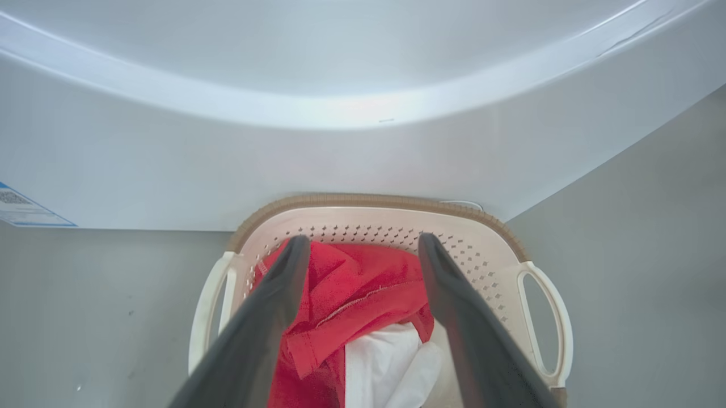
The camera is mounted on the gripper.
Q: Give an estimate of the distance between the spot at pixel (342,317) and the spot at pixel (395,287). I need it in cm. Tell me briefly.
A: From the spot at pixel (342,317) to the spot at pixel (395,287) it is 6.6 cm.
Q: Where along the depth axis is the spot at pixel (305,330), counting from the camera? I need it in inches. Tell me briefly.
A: The z-distance from the camera to the spot at pixel (305,330) is 9.7 in.
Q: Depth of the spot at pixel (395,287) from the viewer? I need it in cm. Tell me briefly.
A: From the lens, the spot at pixel (395,287) is about 28.8 cm away.
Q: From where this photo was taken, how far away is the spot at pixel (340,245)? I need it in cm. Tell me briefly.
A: The range from the camera to the spot at pixel (340,245) is 30.6 cm.
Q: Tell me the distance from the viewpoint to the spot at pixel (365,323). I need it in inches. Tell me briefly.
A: Along the camera's viewing axis, the spot at pixel (365,323) is 10.2 in out.
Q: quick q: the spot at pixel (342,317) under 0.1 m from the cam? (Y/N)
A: N
